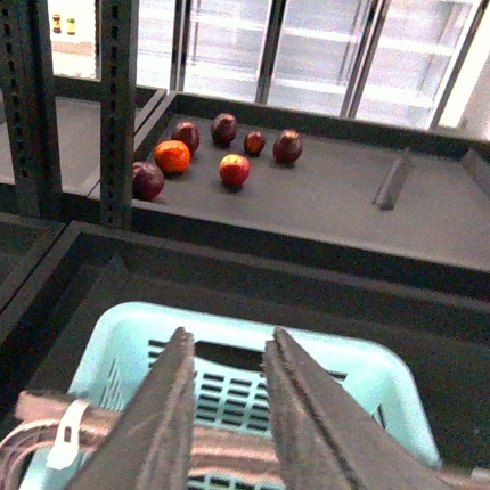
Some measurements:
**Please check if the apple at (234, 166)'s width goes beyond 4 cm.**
yes

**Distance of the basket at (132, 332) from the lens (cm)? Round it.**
It's 44 cm away.

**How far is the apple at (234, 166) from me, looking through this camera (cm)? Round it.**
The camera is 108 cm from the apple at (234, 166).

